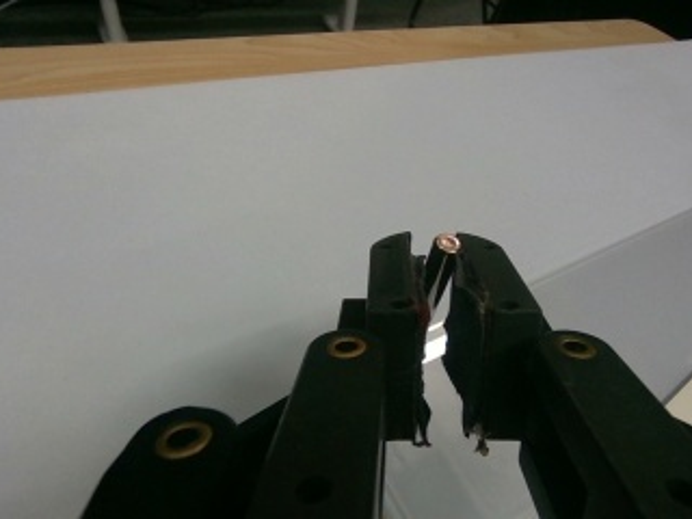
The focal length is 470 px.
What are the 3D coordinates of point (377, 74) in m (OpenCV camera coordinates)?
(0.020, -0.113, 0.286)

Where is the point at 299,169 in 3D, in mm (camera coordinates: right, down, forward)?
(-20, -40, 214)

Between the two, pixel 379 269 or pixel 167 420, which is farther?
pixel 379 269

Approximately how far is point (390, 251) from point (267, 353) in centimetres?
6.9

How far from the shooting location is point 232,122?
9.13 inches

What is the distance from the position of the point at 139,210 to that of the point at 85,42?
1.619 meters

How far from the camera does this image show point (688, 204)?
24.4cm

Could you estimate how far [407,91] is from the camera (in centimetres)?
27.8

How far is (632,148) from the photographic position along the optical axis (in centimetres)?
27.6

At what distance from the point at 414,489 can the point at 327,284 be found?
0.246 feet

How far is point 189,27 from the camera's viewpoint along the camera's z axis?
65.51 inches

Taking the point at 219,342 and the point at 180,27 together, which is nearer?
the point at 219,342

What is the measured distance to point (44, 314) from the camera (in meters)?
0.151

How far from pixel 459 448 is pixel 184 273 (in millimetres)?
108

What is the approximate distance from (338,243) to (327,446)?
0.136 meters

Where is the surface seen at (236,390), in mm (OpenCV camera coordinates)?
(-32, 39, 142)

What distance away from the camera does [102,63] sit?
0.934ft

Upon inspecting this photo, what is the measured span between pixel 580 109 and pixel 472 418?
0.288 meters

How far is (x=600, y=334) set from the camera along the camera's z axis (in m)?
0.174

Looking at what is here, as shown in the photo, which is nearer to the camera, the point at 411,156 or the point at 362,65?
the point at 411,156

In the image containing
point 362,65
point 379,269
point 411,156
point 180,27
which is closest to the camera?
point 379,269

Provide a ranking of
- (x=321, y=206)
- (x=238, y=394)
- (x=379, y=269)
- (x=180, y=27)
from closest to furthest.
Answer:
(x=379, y=269) < (x=238, y=394) < (x=321, y=206) < (x=180, y=27)

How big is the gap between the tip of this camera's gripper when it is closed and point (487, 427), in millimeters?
39

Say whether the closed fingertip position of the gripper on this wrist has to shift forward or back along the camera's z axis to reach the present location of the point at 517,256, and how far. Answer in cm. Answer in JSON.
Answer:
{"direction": "forward", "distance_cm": 8.5}

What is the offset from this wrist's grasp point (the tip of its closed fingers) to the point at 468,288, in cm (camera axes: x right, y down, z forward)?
(0.3, -0.2, -2.6)

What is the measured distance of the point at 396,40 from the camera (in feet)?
1.225

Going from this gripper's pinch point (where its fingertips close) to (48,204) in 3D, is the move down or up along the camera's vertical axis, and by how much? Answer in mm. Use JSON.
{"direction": "up", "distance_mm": 28}
